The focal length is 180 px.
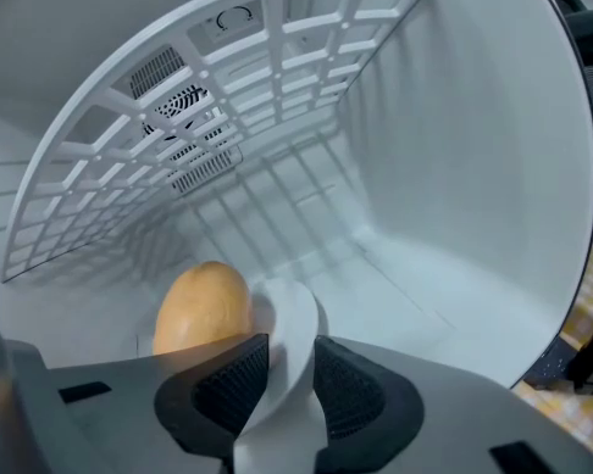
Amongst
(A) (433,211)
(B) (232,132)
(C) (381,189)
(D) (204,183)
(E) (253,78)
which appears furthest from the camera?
(D) (204,183)

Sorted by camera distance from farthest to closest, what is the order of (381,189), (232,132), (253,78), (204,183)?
1. (204,183)
2. (381,189)
3. (232,132)
4. (253,78)

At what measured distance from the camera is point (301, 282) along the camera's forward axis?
0.206 meters

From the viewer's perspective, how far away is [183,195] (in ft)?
0.680

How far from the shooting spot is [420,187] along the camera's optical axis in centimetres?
12.5

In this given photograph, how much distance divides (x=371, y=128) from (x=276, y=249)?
16.9 centimetres

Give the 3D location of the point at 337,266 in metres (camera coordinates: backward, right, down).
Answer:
(-0.205, 0.047, 0.033)

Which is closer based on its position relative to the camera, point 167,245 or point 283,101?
point 283,101

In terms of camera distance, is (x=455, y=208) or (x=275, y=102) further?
(x=275, y=102)

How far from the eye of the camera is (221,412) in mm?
54

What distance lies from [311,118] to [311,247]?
0.157m

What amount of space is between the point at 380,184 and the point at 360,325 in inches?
5.38

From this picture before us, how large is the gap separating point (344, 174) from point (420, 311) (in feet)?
0.545

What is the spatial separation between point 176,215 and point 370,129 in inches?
9.43

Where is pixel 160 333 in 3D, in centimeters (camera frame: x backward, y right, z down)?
(-9.4, -8.9, 6.2)

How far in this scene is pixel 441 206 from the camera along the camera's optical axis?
0.112 meters

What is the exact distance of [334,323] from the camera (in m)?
0.133

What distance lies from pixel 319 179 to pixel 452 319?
18.6cm

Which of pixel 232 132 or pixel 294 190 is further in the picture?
pixel 294 190

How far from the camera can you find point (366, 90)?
122 mm

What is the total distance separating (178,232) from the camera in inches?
8.54

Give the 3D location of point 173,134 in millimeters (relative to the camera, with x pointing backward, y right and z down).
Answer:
(-93, -74, -64)

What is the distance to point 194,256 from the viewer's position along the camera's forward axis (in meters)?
0.226
